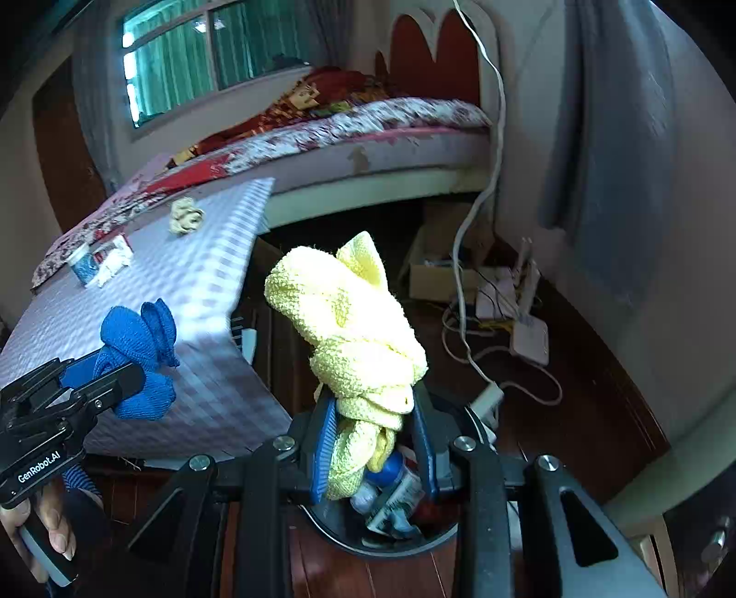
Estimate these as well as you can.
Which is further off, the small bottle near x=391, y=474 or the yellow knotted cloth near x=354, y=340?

The small bottle.

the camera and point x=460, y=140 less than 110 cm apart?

Yes.

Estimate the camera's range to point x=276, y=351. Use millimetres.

Around 653 mm.

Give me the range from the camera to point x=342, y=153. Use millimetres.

Around 661 mm.

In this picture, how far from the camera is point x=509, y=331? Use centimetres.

Around 66.4 cm.

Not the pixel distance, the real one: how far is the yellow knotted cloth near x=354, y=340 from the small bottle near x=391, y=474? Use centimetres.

Around 40.0 cm.

